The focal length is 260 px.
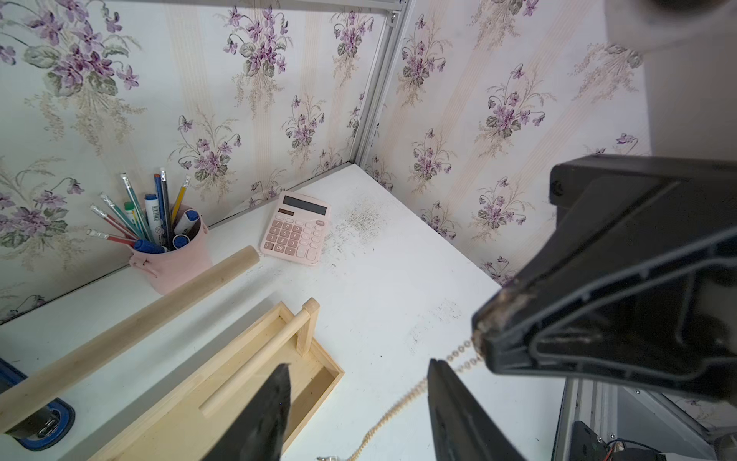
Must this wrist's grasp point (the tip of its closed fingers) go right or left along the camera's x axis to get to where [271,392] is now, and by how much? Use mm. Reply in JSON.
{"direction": "left", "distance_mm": 28}

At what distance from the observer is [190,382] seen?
1.115 feet

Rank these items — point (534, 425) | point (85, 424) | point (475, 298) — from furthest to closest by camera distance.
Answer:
point (475, 298)
point (534, 425)
point (85, 424)

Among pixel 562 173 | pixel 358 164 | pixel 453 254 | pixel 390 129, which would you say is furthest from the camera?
pixel 358 164

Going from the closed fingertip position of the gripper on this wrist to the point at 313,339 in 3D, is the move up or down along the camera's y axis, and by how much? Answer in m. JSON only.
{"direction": "down", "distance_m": 0.115}

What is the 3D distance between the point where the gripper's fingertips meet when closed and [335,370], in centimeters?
34.1

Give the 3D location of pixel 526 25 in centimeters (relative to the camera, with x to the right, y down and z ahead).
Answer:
(29.7, -34.5, 47.1)

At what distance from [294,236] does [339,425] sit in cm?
32.2

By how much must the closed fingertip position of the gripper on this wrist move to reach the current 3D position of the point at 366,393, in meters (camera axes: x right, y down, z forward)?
(0.005, 0.200, 0.321)

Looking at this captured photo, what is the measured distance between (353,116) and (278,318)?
0.527 metres

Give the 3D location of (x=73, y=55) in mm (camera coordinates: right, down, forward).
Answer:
(-315, -175, 279)

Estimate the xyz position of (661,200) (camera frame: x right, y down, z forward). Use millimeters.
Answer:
(95, -8, 82)

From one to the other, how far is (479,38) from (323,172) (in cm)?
47.7

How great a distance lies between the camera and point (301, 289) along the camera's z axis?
49.6 cm

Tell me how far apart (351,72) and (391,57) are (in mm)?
108

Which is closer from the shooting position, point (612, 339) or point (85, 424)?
point (612, 339)

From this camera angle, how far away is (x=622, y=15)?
0.251 feet

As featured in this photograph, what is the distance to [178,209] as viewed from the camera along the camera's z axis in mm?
401

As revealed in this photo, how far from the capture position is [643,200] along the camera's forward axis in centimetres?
8.5

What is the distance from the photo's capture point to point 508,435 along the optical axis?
17.21 inches

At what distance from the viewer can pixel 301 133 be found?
1.998ft

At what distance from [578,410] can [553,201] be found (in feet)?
1.933

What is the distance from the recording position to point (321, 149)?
69.9cm

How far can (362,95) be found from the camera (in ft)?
2.259

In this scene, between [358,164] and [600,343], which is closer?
[600,343]

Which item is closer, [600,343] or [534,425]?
[600,343]

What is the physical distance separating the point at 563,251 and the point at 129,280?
22.30 inches
